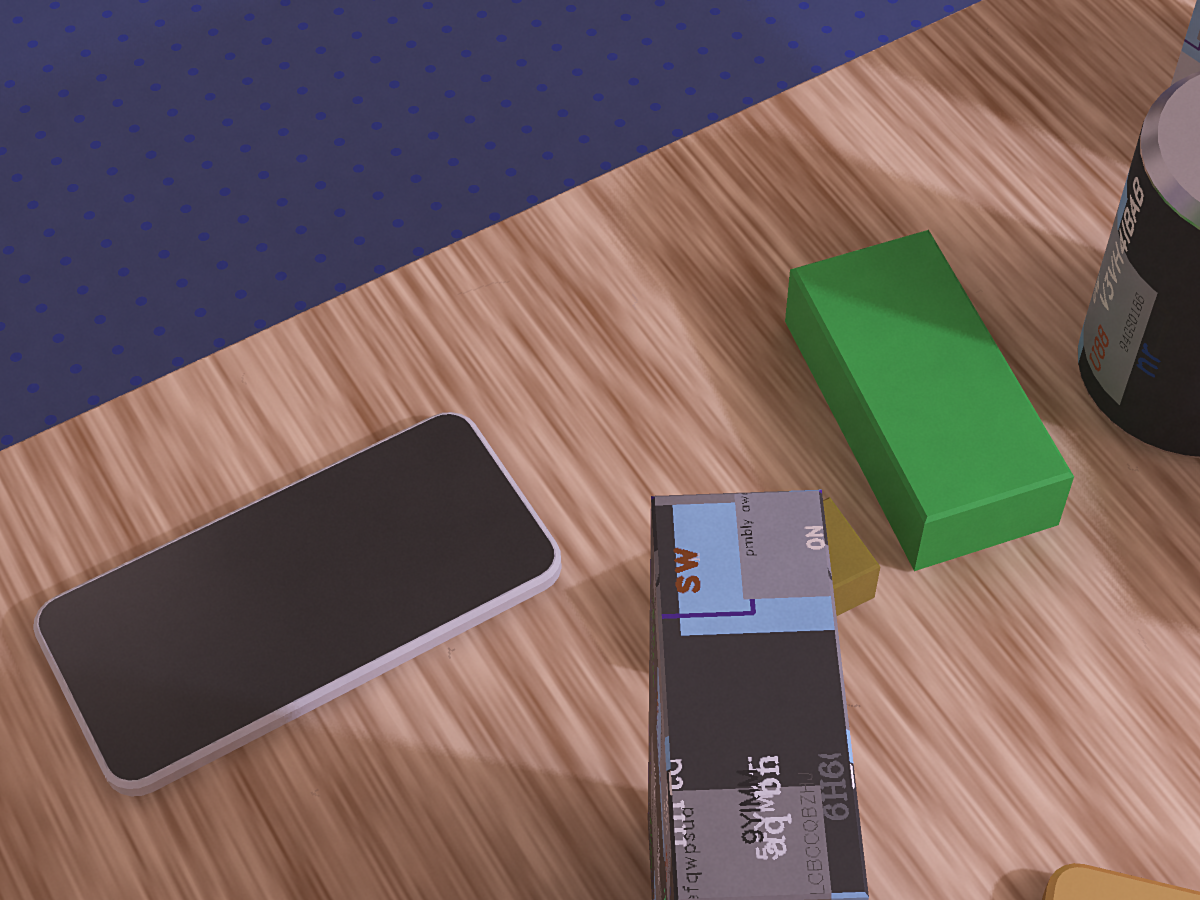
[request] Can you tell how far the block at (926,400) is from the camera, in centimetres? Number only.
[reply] 62.5
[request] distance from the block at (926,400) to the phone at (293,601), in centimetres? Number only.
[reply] 20.5
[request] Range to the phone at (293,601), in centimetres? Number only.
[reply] 61.3
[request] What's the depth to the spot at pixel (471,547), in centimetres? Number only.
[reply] 62.3
